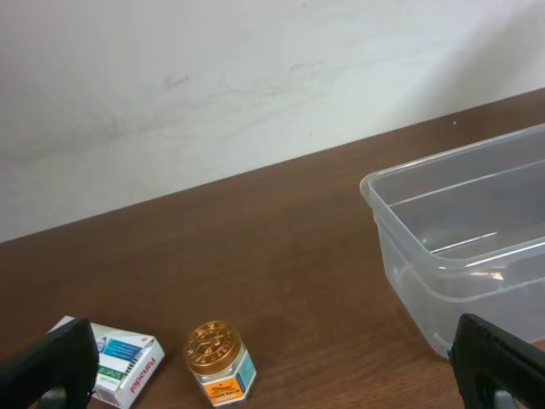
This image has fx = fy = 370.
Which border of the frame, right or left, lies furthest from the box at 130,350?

right

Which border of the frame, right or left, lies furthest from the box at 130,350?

right

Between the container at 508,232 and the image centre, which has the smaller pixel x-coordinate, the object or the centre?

the centre

